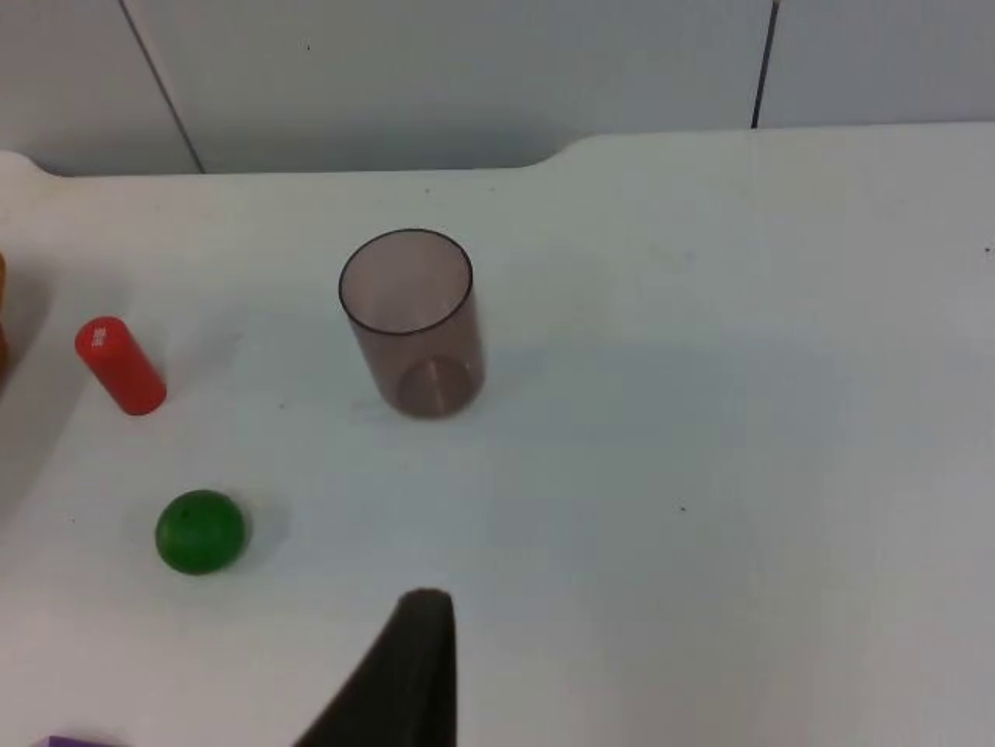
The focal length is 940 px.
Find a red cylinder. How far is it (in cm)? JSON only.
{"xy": [109, 349], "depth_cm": 52.9}
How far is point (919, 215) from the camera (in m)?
0.60
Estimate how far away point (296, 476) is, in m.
0.54
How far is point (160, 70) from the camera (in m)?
0.66
